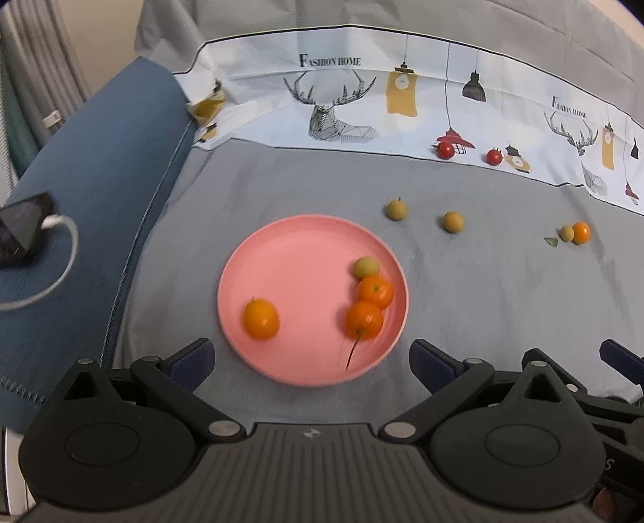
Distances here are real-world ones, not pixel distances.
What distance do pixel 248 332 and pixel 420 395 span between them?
0.607 feet

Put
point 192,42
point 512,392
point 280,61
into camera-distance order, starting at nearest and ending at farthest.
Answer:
point 512,392 → point 192,42 → point 280,61

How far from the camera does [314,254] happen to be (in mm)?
351

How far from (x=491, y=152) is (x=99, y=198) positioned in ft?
1.98

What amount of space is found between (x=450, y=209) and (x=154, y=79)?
1.735 feet

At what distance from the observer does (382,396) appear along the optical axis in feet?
0.89

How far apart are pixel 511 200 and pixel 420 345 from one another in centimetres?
42.8

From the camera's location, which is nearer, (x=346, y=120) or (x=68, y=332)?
(x=68, y=332)

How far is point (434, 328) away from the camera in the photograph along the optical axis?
0.31m

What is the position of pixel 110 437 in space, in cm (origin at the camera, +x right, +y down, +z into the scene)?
(-4.6, 3.7, 4.7)

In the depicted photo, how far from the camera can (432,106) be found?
0.51 metres

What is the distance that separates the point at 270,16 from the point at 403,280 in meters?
0.53

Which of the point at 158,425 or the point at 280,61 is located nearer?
the point at 158,425

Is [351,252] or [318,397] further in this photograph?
[351,252]

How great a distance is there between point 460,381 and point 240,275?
28.0 centimetres

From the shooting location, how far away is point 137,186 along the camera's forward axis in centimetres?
33.1

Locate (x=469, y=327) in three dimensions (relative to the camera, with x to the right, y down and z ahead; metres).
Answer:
(0.178, 0.066, 0.306)

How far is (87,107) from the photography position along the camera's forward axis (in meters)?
0.31

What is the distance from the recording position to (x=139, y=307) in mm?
293

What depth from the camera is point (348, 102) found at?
0.52 m

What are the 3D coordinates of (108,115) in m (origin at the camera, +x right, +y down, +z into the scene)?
(-0.291, -0.218, 0.306)

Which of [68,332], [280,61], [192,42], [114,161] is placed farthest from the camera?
[280,61]

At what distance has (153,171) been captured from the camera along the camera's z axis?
1.203 ft
